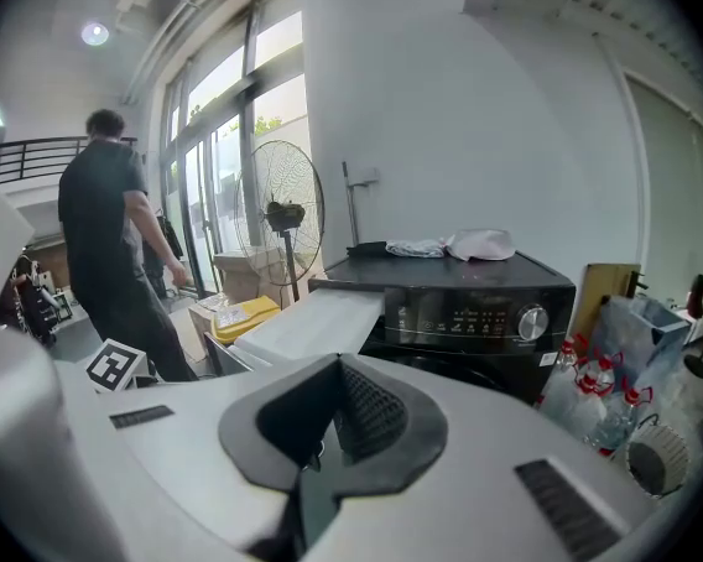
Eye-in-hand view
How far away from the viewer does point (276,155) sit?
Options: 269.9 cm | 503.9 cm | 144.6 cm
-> 144.6 cm
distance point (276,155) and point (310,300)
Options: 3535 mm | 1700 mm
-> 1700 mm
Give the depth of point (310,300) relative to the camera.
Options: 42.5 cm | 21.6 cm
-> 42.5 cm
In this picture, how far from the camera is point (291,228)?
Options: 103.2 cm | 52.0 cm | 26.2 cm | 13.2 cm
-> 103.2 cm
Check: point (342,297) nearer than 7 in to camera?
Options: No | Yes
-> No
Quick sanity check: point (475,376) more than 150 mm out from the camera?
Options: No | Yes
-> Yes
